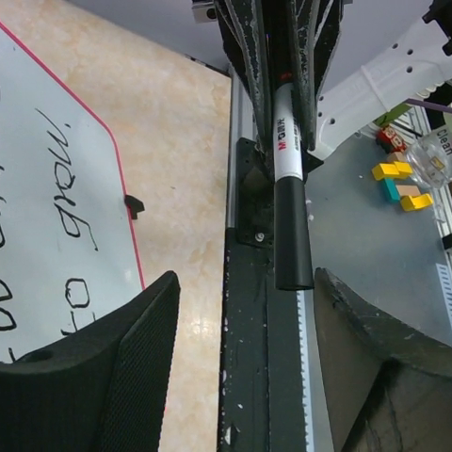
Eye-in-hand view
- how much further forward from the jaw tips to the whiteboard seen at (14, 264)
(A) 38 mm (B) 75 mm (C) 19 mm (D) 10 mm
- B
- How far should the hand move laterally to line up with the whiteboard?
(A) 157 mm to the left (B) 157 mm to the right
- A
